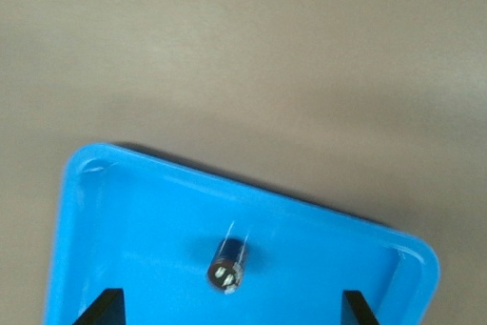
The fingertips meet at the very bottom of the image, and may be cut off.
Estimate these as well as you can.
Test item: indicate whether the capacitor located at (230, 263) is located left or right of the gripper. Easy: left.
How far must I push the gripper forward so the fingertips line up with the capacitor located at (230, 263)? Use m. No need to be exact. 0.14 m forward.
